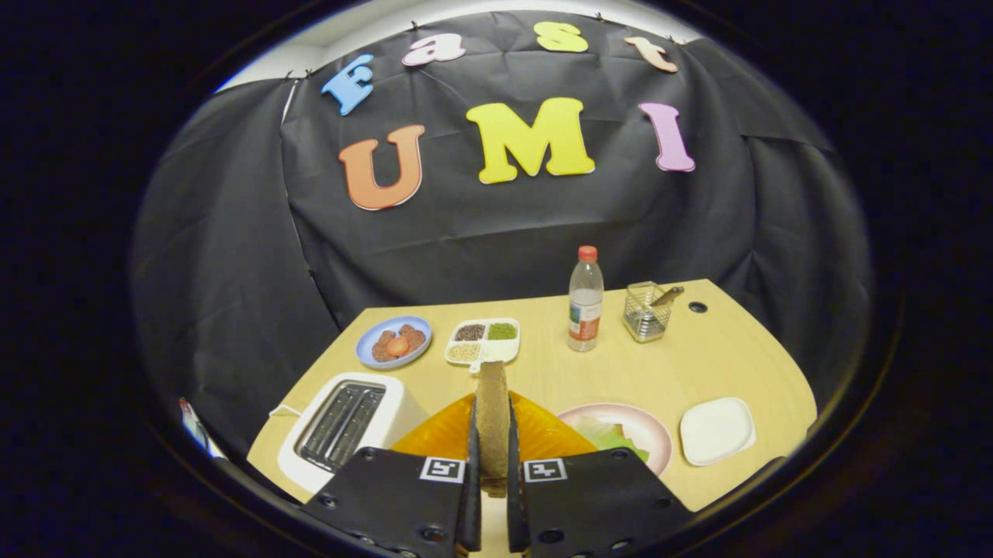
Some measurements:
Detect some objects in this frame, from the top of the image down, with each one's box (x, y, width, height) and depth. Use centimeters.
1. yellow letter M: [466, 98, 129, 86], 60.9 cm
2. orange letter U: [339, 125, 86, 86], 70.9 cm
3. clear plastic bottle: [568, 246, 36, 106], 40.9 cm
4. metal wire basket: [623, 281, 49, 62], 44.2 cm
5. blue plate: [356, 316, 76, 54], 54.5 cm
6. white divided tray: [445, 318, 76, 56], 49.9 cm
7. pink plate: [558, 403, 115, 72], 24.4 cm
8. green lettuce leaf: [573, 416, 76, 46], 25.4 cm

